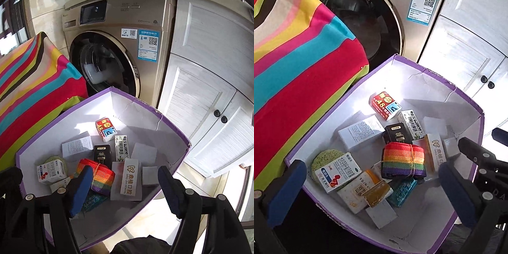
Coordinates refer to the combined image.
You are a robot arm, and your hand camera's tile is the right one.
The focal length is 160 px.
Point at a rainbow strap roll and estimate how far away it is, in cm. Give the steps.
Pixel: (403, 162)
Edge pixels: (403, 142), (403, 177)
Size in pixels = 177 - 142 = 35 px
Physical size ~ 5.6 cm
Distance from the camera = focal length * physical size / size in pixels = 160 * 5.6 / 35 = 25.6 cm
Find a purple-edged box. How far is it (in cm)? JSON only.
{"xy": [433, 75], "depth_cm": 31.2}
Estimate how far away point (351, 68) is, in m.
0.236
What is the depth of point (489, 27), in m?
0.329
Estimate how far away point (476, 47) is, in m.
0.401
